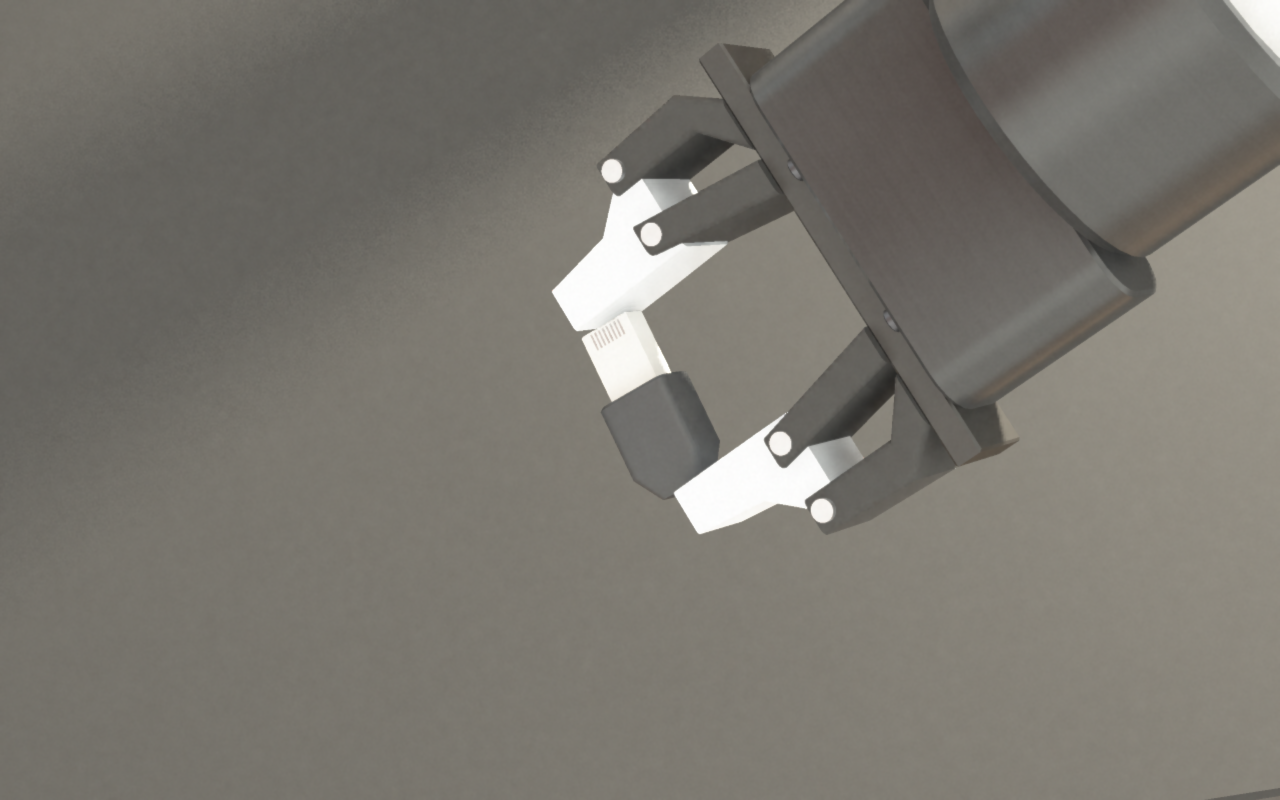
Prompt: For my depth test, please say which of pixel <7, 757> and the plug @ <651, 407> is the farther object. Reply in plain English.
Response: pixel <7, 757>

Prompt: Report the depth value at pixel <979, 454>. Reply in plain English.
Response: 41.5 cm, roughly.

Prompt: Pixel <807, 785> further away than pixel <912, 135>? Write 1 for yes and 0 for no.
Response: 1

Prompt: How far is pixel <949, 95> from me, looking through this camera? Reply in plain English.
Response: Close to 40.5 cm.

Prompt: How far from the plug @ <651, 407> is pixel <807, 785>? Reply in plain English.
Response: Roughly 19.8 cm in a straight line.

